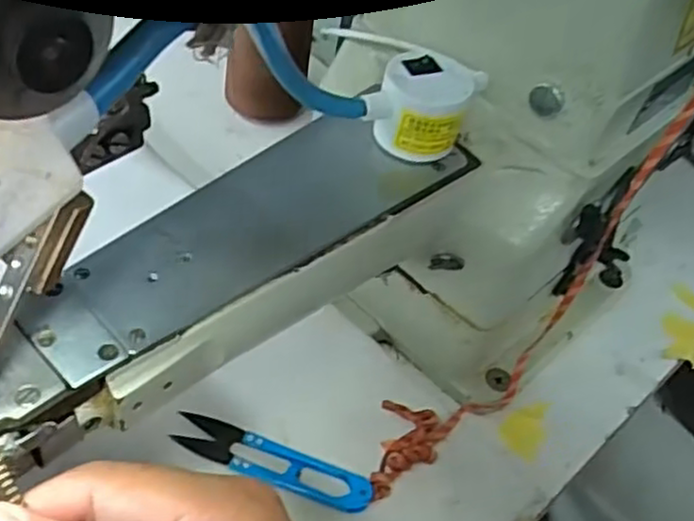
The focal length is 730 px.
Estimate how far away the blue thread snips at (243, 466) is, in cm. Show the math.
Endpoints: (182, 416), (374, 492)
Physical size ≈ 10.1 cm
Apparent size = √((374 - 182)² + (492 - 416)²) = 206 px
Distance = focal length · physical size / apparent size = 730 · 10.1 / 206 = 35.8 cm
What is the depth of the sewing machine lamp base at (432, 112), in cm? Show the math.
Endpoints: (444, 55), (391, 155)
Physical size ≈ 4.8 cm
Apparent size = √((444 - 391)² + (155 - 55)²) = 113 px
Distance = focal length · physical size / apparent size = 730 · 4.8 / 113 = 31.0 cm
